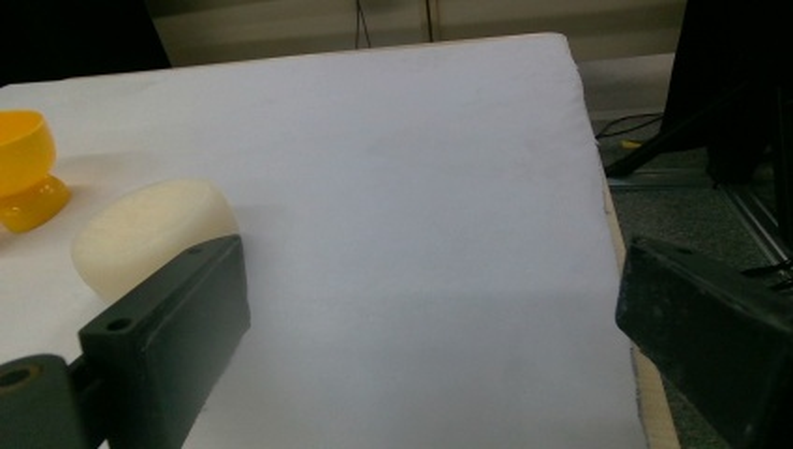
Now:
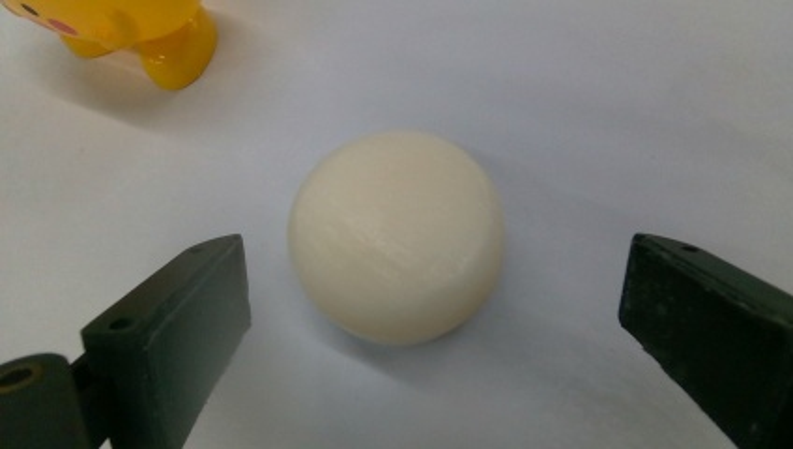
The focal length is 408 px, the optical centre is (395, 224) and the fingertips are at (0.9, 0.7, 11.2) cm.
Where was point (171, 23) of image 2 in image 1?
[22, 179]
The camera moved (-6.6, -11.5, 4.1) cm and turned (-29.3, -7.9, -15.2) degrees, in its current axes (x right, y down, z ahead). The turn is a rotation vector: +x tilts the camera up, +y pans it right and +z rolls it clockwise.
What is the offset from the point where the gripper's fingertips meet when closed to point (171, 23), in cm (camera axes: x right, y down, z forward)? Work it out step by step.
Match in image 1: (22, 179)
Lens distortion: small
Corrected for the turn = (22, 179) rotated by (29.3, 7.9, 15.2) degrees = (87, -160)
Parallax in y = -160 - 23 = -183 px
Pixels from centre = -160 - 224 = -384 px
Depth = (focal length × move down - pixels from centre × move ahead) / parallax = (408 × (-11.5) - (-384) × 4.1) / (-183) = (-4692 - (-1574.4)) / (-183) = -3117.6 / (-183) = 17.0 cm
Right of the camera ≈ -9.5 cm
Down from the camera ≈ -8.5 cm
From the fingertips = (right, down, depth) - fingertips = (-9.5, -8.5, 17.0) - (0.9, 0.7, 11.2) = (-10.4, -9.2, 5.8) cm
Would closing now pinch that exact spot? no
